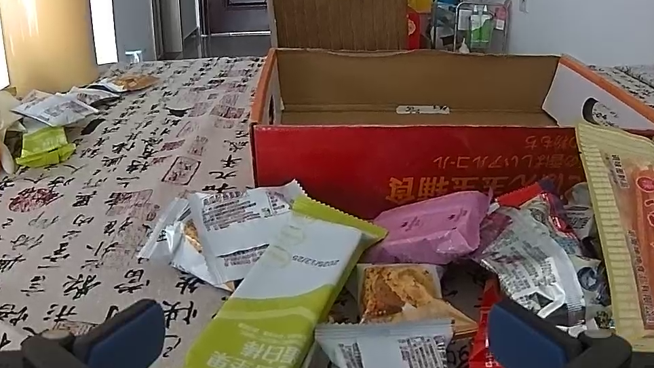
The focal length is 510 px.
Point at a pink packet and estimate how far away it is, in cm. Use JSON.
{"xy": [434, 231], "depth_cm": 26.0}
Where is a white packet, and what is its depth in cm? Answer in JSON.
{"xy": [393, 366], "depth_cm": 19.8}
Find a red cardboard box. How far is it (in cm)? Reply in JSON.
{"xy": [374, 133], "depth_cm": 31.1}
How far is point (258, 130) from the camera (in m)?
0.309
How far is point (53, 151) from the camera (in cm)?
41.1
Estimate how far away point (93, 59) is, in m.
0.661
